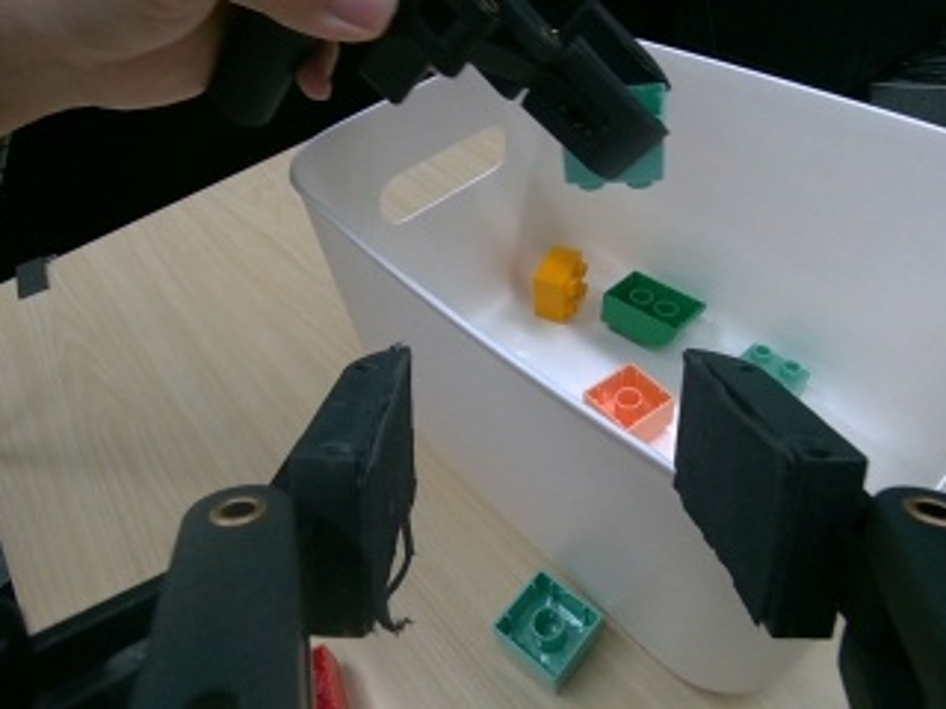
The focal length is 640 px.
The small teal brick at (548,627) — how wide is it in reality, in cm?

3.4 centimetres

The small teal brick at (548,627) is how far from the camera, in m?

0.261 metres

